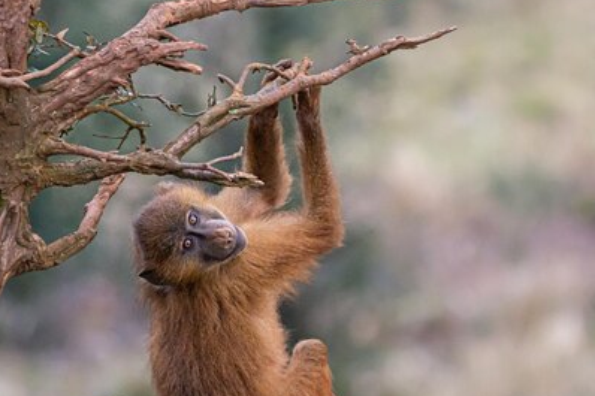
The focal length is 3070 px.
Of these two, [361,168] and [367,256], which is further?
[361,168]

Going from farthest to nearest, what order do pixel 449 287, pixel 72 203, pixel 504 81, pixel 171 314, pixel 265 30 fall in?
pixel 504 81
pixel 449 287
pixel 265 30
pixel 72 203
pixel 171 314

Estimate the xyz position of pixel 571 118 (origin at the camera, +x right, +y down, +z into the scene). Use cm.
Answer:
(459, -133, 5150)

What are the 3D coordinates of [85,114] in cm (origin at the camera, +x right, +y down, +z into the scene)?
(-58, -23, 842)

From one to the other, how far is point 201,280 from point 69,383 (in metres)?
28.9

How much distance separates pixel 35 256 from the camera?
8294mm

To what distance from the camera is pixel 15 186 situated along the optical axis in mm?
8232

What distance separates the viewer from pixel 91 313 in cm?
4473

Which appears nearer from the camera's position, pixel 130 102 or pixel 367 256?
pixel 130 102

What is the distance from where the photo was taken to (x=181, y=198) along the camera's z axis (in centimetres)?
1198

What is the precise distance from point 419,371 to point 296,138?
2703 cm

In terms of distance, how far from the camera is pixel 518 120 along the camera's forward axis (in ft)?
170

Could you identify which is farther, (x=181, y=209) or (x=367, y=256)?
(x=367, y=256)

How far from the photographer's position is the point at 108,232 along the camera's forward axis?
34282 mm

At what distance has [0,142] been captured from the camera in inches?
325

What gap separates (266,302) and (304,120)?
3.36 feet

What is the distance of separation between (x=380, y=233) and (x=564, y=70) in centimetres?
1522

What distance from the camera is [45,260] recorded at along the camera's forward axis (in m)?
8.35

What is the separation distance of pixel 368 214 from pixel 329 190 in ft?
102

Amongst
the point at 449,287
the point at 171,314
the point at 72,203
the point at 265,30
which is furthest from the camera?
the point at 449,287

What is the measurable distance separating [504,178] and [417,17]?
923 centimetres

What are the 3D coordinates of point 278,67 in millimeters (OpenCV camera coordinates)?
(-61, -421, 9950)

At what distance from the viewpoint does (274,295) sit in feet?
39.9
